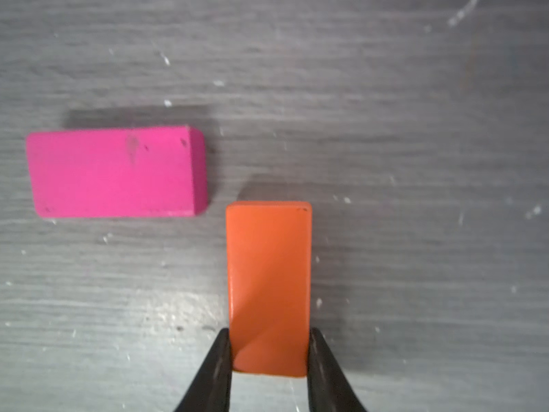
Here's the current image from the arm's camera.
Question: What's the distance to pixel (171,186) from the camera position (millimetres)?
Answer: 78 mm, roughly.

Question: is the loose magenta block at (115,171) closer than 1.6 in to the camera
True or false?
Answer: false

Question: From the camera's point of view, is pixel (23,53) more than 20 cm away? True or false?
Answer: false

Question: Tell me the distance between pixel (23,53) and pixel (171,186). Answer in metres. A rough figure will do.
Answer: Just about 0.08 m.

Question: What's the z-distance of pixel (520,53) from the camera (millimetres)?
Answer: It's 80 mm away.

